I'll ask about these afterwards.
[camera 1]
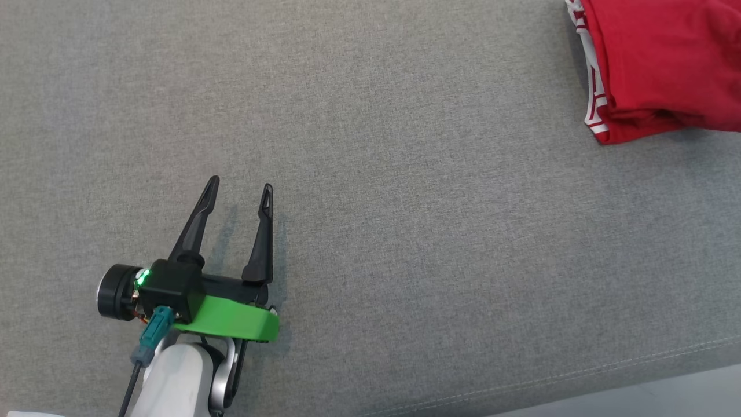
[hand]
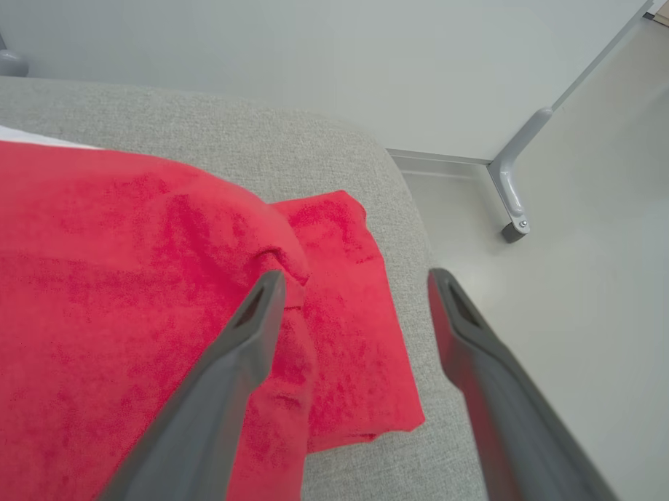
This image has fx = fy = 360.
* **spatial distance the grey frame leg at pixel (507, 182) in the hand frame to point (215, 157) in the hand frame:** 761mm
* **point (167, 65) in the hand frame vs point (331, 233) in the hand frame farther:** point (167, 65) in the hand frame
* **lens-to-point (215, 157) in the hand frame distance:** 253mm
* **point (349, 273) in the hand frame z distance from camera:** 197mm
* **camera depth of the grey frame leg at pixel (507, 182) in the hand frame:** 830mm
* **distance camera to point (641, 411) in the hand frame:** 737mm
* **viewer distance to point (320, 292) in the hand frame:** 185mm
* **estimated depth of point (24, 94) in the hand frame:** 237mm
